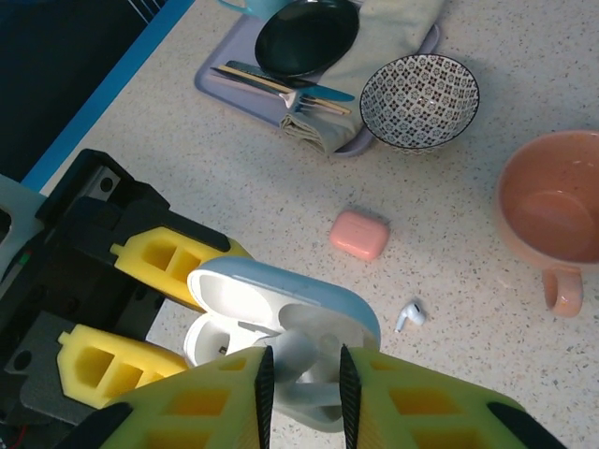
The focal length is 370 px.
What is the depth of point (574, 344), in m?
0.31
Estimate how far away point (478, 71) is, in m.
0.43
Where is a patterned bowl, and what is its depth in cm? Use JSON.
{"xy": [420, 99], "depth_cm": 42.0}
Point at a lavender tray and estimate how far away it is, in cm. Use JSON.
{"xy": [235, 94], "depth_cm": 53.1}
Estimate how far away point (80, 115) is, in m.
0.65
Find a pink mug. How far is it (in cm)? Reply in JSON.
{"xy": [552, 210], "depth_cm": 34.9}
